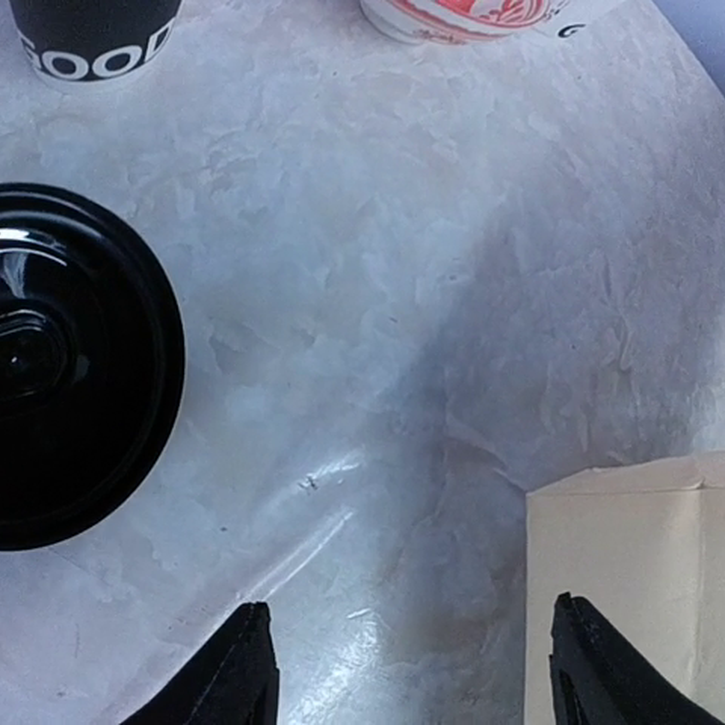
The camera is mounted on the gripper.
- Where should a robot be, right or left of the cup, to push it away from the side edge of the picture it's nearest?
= left
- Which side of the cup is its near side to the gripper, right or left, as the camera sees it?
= right
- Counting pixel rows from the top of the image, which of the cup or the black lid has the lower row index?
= the cup
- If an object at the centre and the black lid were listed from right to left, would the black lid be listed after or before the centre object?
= after
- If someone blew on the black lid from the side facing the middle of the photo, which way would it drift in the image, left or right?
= left
